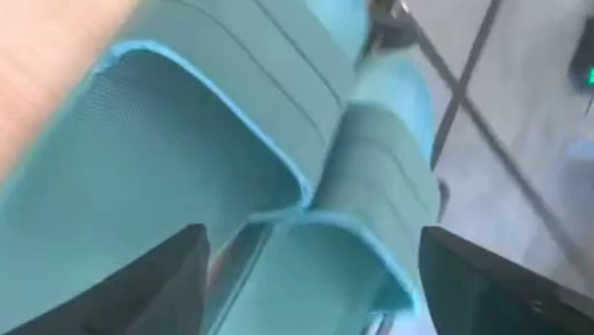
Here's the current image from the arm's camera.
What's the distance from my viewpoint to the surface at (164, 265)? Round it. That's 0.08 m.
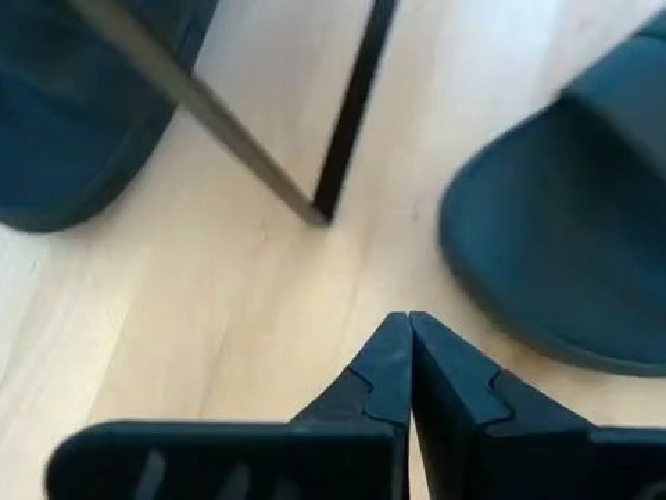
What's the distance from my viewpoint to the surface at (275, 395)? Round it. That's 0.17 m.
